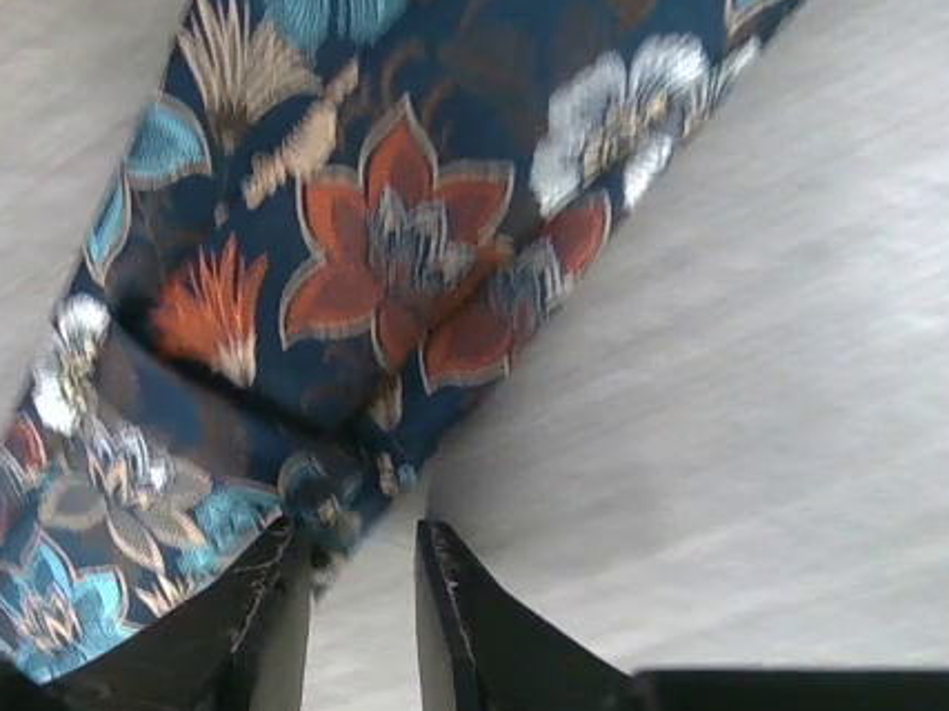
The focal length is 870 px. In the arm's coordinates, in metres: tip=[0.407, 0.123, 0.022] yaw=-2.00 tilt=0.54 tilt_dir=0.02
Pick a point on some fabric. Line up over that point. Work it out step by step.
Fabric: pixel (418, 105)
Spot straight below the gripper: (358, 544)
Error right in the picture ≈ 0.011 m
Error up in the picture ≈ 0.070 m
Picture right, in the arm's axes = (cos(yaw), sin(yaw)) = (cos(-2.00), sin(-2.00)) = (-0.416, -0.909)
Picture up, in the arm's axes = (-sin(yaw), cos(yaw)) = (0.909, -0.416)
Move = error right × picture right + error up × picture up = 0.011 × (-0.416, -0.909) + 0.070 × (0.909, -0.416) = (0.059, -0.039) m
Goal = tip + move = (0.407, 0.123) + (0.059, -0.039) = (0.466, 0.084) m
Distance to move = √(0.059² + (-0.039)²) = 0.071 m
Lined up before moving (within 0.02 m)? 0.071 ≥ 0.02, so no
